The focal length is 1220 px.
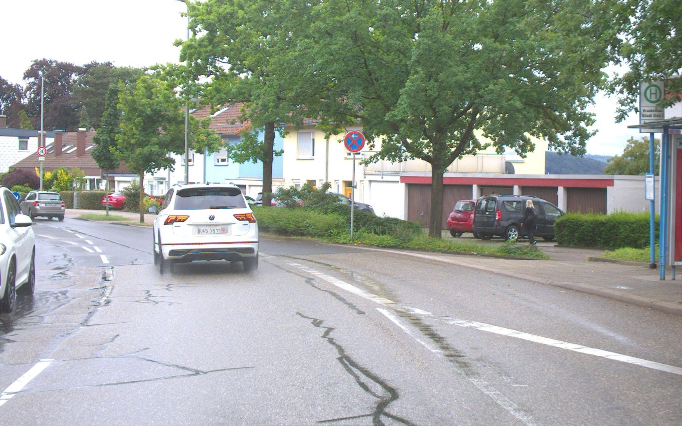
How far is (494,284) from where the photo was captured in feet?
61.7

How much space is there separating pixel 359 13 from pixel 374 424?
24789 mm

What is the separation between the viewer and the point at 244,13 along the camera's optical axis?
40.2 meters

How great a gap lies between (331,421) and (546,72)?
25584mm

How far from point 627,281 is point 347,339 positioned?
7267 mm

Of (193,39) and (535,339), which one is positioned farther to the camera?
(193,39)

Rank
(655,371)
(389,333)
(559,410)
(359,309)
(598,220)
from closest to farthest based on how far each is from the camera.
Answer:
(559,410) → (655,371) → (389,333) → (359,309) → (598,220)

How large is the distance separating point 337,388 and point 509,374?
5.30 ft

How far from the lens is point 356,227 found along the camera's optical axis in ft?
109

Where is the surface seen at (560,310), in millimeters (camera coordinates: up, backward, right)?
(-1228, -14797, 2701)

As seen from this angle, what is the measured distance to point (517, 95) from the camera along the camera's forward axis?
30.1m

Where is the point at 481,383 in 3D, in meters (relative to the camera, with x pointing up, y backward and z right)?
(-1.36, -9.50, 1.11)

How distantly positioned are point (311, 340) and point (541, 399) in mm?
4106

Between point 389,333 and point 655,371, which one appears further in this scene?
point 389,333

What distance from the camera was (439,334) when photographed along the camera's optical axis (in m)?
12.8

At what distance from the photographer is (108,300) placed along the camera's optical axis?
58.0 feet

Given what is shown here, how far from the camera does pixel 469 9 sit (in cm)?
3246

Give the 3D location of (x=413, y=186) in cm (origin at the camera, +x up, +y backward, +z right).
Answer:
(103, -5667, 350)

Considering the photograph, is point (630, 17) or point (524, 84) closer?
point (630, 17)

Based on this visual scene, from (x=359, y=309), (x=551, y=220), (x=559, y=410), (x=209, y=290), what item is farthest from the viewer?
(x=551, y=220)

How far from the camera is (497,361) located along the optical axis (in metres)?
10.9

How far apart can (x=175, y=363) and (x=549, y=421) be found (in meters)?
4.15

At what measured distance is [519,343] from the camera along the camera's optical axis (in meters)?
11.9
